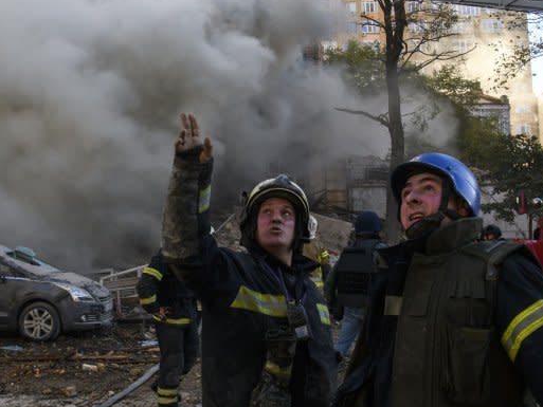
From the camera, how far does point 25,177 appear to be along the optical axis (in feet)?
44.5

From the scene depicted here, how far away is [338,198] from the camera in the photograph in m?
22.7

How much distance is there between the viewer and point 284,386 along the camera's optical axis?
2107mm

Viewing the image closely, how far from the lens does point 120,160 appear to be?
47.0 feet

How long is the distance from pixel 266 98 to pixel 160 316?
590 inches

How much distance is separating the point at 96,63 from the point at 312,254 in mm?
10694

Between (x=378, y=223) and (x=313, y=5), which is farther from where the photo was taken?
(x=313, y=5)

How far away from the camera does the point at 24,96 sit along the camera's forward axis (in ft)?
43.9

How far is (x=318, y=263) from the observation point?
2488 mm

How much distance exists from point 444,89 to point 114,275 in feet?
82.5

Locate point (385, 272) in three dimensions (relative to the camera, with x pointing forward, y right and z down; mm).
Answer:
(1869, 354, 213)

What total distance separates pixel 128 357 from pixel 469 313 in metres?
6.55

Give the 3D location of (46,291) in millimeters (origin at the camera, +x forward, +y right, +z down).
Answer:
(8278, -3218, 1253)

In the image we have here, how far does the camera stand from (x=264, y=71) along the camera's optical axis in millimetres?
17214

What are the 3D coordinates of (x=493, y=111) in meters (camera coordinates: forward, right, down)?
(41.74, 15.46, -6.46)

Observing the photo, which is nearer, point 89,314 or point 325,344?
point 325,344

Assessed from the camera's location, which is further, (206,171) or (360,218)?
(360,218)

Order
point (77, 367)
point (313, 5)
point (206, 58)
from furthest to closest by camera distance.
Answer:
point (313, 5) > point (206, 58) > point (77, 367)

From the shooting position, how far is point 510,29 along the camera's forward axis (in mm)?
15030

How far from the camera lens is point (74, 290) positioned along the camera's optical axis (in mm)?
8418

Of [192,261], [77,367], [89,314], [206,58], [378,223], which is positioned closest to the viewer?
[192,261]

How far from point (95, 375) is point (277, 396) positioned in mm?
5202

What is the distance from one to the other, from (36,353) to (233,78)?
9836mm
